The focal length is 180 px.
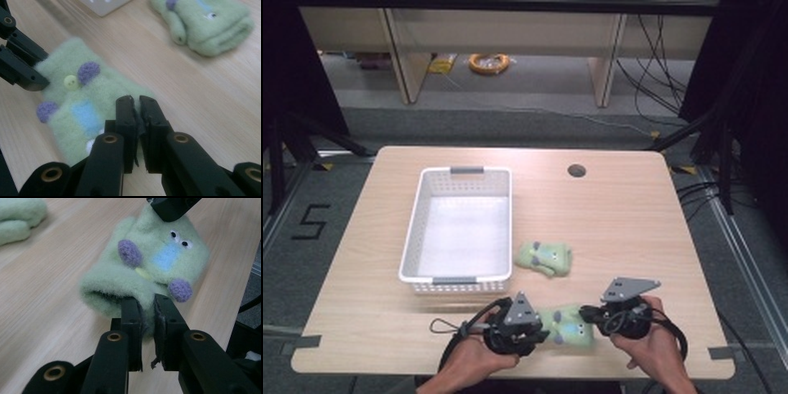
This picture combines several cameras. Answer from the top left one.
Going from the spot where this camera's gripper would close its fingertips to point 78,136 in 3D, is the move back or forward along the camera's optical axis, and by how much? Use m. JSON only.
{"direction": "back", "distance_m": 0.018}

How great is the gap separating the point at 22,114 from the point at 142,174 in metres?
0.121

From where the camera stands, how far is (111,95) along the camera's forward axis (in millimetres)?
104

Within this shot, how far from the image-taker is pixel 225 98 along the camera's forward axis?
0.167 meters

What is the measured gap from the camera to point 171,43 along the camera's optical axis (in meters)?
0.198

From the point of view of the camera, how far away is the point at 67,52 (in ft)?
0.390

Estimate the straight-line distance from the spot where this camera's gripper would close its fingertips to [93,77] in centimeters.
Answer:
3.1

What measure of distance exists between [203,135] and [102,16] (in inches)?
6.95

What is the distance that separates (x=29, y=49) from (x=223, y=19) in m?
0.181

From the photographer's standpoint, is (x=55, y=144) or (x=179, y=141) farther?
(x=55, y=144)

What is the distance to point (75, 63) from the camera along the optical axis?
11.8 centimetres

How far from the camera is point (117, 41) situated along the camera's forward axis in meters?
0.201

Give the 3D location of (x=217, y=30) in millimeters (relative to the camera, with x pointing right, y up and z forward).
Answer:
(83, 65, 175)

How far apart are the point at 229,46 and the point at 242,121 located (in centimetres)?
7.6

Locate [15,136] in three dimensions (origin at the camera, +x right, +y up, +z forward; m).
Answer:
(-0.102, -0.035, 0.150)

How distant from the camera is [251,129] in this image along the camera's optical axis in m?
0.153

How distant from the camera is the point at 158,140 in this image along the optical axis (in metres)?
0.077

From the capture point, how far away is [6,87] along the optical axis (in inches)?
6.86

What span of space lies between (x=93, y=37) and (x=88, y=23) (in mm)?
26

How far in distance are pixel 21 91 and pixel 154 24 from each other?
16.5 cm

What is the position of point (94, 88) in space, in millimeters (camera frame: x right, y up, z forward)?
(-22, 6, 106)

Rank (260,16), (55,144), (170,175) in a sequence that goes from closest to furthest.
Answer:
1. (170,175)
2. (55,144)
3. (260,16)

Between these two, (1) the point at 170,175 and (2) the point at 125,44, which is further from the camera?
(2) the point at 125,44

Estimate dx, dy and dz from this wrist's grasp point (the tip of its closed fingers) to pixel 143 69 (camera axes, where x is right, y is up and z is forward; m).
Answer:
(0.012, 0.036, 0.070)

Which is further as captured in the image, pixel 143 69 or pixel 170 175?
pixel 143 69

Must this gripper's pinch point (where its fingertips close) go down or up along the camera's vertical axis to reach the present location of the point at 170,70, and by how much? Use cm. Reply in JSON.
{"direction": "up", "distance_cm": 3.4}

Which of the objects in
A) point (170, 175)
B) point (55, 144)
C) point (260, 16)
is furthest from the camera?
point (260, 16)
